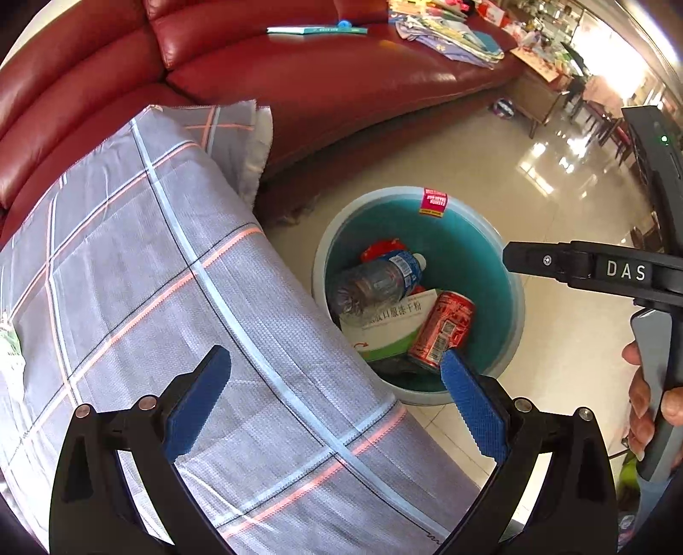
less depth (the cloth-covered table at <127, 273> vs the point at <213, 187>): cloth-covered table at <127, 273>
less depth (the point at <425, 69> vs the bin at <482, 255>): bin at <482, 255>
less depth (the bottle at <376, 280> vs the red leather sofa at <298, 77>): bottle
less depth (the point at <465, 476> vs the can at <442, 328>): point at <465, 476>
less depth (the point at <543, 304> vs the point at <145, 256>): point at <145, 256>
